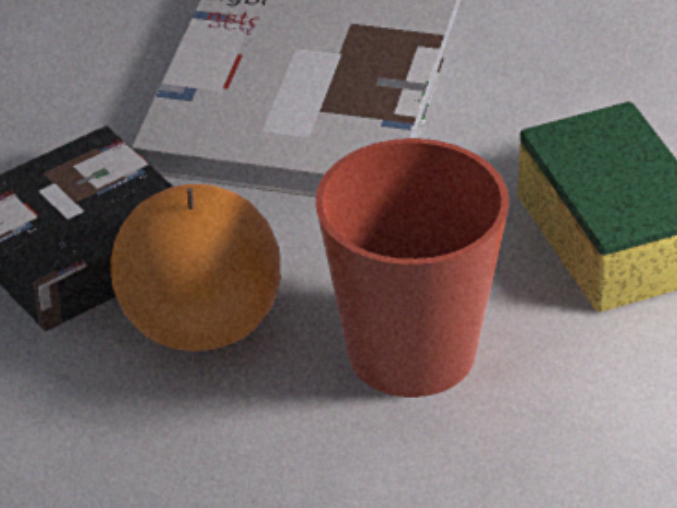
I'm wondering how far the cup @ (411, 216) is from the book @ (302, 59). 16.8 cm.
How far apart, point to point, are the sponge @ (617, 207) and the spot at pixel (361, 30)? 19.8 cm.
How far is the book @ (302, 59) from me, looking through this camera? 116.1 cm.
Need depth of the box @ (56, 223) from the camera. 105.7 cm.
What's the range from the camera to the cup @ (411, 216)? 102.0 cm.
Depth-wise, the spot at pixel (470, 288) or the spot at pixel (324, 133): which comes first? The spot at pixel (470, 288).
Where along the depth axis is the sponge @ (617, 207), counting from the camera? 103.7 cm.
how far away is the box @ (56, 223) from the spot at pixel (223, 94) 12.6 cm.
